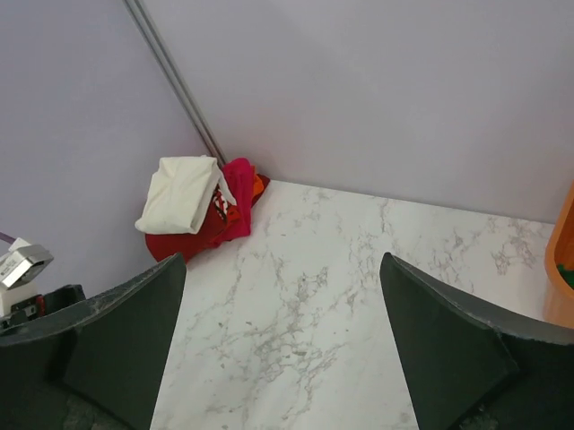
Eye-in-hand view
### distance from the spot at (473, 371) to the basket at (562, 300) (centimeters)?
44.0cm

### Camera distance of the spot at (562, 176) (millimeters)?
563mm

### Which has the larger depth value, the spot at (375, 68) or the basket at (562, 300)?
The spot at (375, 68)

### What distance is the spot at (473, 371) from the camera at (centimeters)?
7.7cm

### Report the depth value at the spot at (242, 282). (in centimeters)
77.1cm

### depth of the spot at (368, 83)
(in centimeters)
62.6cm

